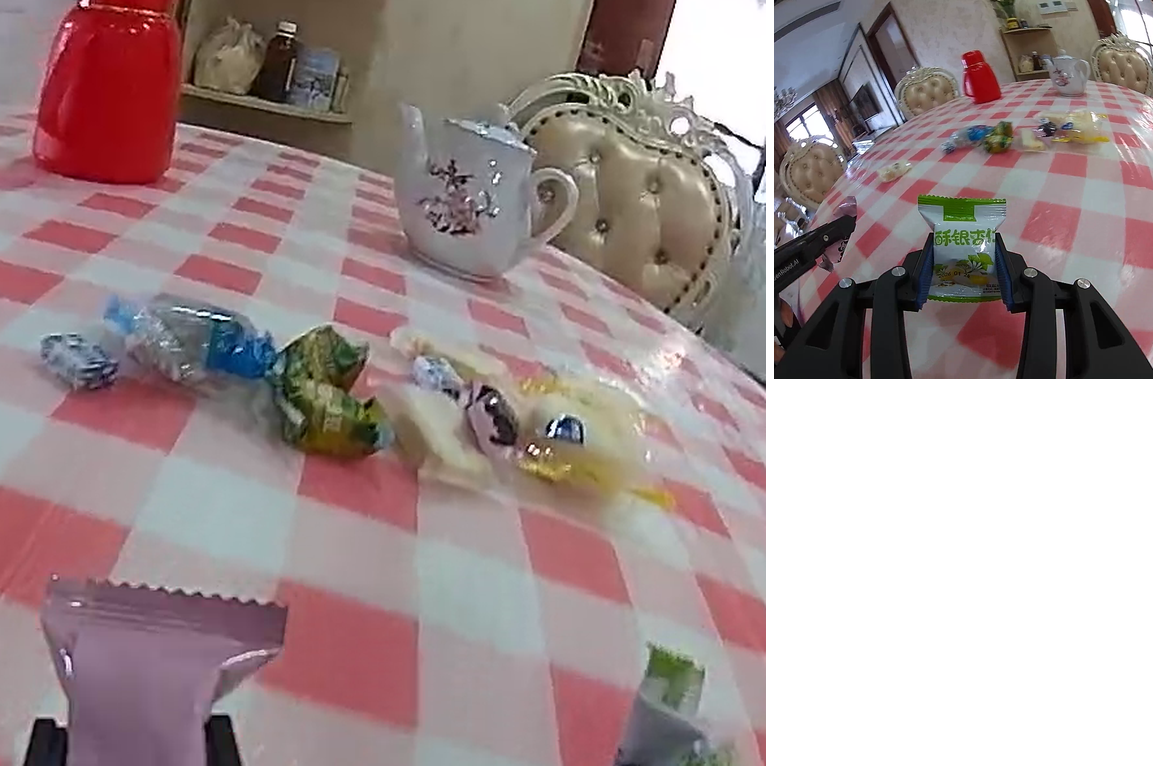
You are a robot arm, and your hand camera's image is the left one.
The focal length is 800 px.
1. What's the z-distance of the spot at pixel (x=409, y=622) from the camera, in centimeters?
That's 28.7cm.
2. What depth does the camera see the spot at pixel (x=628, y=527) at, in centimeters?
43.0cm or so.
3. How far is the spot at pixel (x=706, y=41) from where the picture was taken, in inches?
Looks like 66.5in.
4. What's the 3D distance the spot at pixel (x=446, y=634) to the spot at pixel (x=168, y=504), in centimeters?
It's about 11.8cm.
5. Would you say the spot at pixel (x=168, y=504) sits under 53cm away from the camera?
Yes
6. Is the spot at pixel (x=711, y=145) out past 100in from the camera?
No
